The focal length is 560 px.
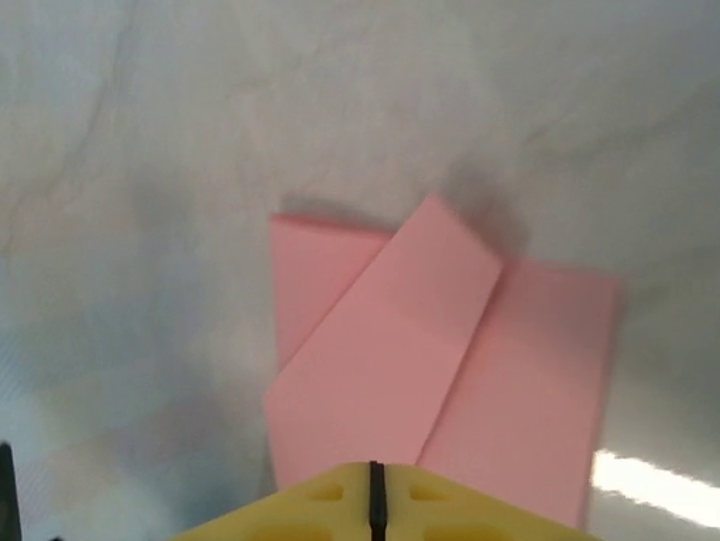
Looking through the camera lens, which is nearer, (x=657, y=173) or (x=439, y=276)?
(x=657, y=173)

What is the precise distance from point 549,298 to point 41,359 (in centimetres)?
35.2

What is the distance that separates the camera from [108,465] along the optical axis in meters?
0.314

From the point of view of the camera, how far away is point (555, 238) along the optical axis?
0.105 m

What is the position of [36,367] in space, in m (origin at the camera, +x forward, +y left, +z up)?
(0.373, 0.218, -0.066)

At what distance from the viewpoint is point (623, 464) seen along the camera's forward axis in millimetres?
104

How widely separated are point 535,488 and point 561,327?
38 mm

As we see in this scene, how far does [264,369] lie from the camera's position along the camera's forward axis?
7.18 inches

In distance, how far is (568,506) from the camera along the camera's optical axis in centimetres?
11.5

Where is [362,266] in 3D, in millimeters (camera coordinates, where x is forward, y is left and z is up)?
(142, -1, 1)

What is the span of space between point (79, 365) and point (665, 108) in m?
0.312

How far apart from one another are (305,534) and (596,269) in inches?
2.68

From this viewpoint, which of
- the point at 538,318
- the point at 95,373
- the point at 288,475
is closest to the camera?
the point at 538,318

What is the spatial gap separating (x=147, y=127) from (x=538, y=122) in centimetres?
15.1

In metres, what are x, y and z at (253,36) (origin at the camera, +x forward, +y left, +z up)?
(0.153, 0.029, 0.064)

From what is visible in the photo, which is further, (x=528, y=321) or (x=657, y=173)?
(x=528, y=321)

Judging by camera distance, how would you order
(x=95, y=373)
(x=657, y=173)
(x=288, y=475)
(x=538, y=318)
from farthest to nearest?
(x=95, y=373)
(x=288, y=475)
(x=538, y=318)
(x=657, y=173)

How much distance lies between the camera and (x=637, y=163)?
0.303 ft

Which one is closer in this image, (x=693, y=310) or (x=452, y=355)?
(x=693, y=310)

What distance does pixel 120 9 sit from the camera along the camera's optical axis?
199mm

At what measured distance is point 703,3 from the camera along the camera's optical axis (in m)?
0.082

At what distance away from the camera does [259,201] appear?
166mm
